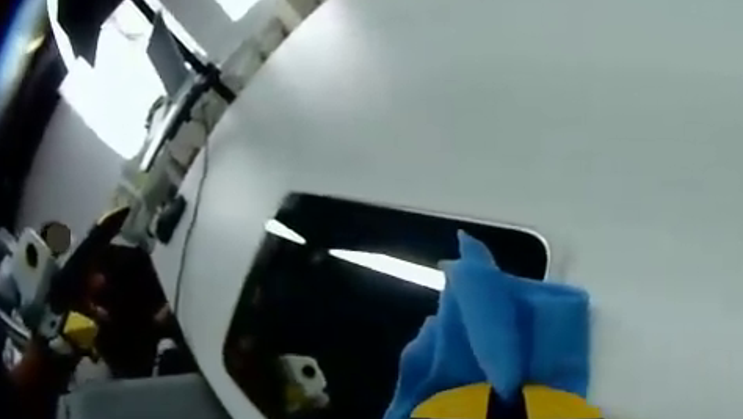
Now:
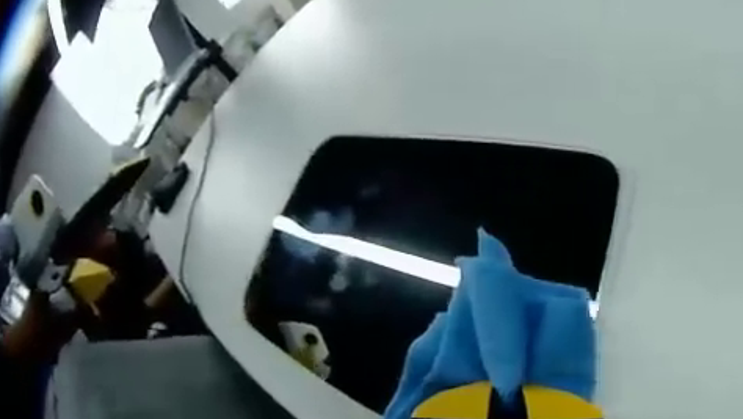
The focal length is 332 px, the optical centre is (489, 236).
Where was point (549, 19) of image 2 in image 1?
[524, 46]
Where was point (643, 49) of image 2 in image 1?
[623, 80]
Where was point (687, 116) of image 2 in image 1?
[663, 168]
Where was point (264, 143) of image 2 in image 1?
[251, 178]
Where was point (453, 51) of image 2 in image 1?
[422, 87]
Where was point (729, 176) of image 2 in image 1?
[704, 247]
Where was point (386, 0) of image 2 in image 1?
[374, 22]
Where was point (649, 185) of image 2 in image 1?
[602, 261]
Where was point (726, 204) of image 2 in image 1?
[694, 284]
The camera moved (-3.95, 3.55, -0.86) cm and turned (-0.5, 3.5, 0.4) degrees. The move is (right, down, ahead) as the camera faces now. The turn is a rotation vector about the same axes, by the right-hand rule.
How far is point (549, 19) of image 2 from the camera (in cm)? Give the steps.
In image 1: (524, 46)
Lens distortion: too large to triangulate
Depth by eye ≈ 24.0 cm
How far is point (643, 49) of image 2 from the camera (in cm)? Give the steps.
In image 1: (623, 80)
Lens distortion: too large to triangulate
Depth by eye ≈ 19.8 cm
